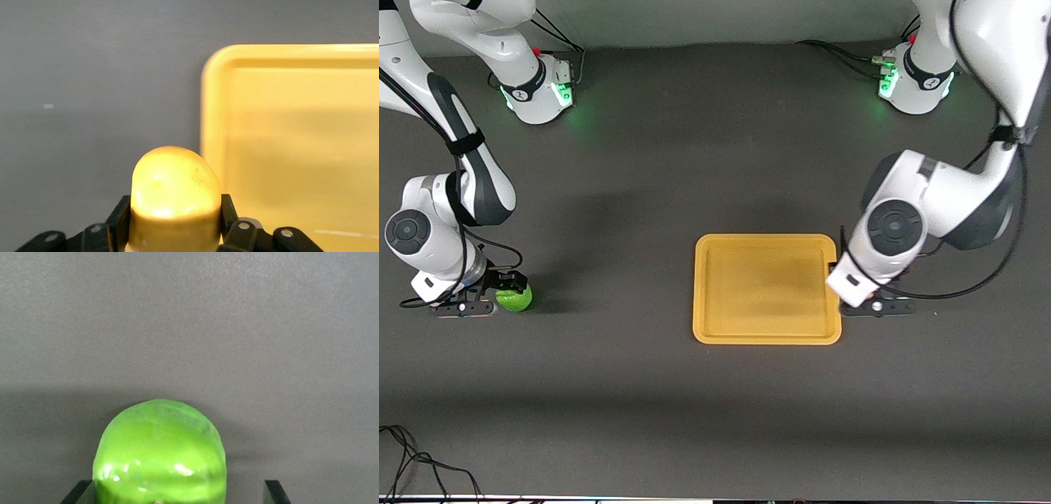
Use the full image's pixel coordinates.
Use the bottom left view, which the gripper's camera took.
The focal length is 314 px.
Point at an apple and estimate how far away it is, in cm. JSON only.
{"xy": [159, 471], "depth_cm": 13.9}
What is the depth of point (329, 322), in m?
0.207
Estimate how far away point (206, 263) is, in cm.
19.5
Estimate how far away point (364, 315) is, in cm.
20.8
